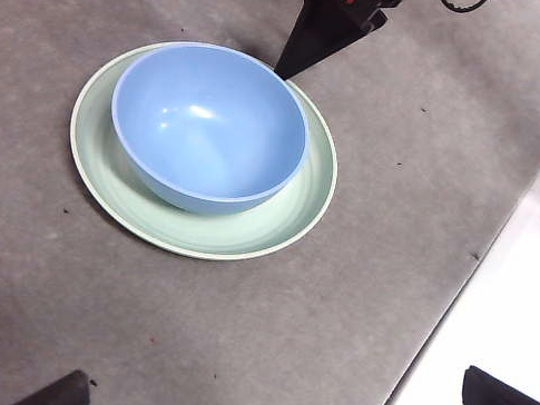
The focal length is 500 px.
Question: Measured only along the gripper's pointing direction, how far away from the fingertips is the green plate at x=263, y=229? No need to be exact.
Answer: 0.26 m

Question: How far must you still advance to be level with the blue bowl at x=214, y=132? No need to be exact.
Answer: 0.31 m

Question: The blue bowl at x=214, y=132 - right of the hand or not?
Answer: no

Question: Up or down, in the image from the gripper's camera, to point the fingers at the blue bowl at x=214, y=132?
Answer: up

Question: Left or right: which way must the jaws travel to line up with the green plate at x=263, y=229?
Answer: left

